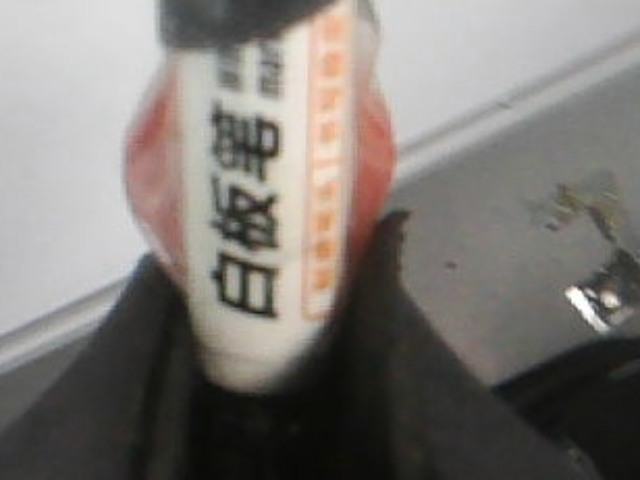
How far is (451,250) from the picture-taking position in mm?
1075

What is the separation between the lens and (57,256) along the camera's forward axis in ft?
1.038

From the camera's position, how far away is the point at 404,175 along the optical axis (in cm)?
35.8

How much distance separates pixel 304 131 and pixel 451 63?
0.815 ft

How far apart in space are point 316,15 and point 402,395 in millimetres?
34

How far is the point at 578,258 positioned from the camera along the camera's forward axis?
3.578 feet

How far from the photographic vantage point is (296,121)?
87mm

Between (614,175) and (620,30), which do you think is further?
(614,175)

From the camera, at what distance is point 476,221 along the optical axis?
3.551 feet

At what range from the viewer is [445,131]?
35.1cm

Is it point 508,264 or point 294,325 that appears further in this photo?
point 508,264

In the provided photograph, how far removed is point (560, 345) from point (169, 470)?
102.4 centimetres

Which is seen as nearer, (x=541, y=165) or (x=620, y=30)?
(x=620, y=30)

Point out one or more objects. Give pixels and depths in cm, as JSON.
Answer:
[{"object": "white marker", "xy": [264, 202], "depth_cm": 9.2}, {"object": "small metal bracket", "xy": [603, 273], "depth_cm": 109.2}]

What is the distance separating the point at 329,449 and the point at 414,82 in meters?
0.232

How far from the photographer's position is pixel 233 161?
0.090 metres

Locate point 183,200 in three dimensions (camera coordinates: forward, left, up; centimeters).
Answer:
(9.7, 1.3, 0.4)

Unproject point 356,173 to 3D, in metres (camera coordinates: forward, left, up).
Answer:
(0.103, -0.004, 0.007)
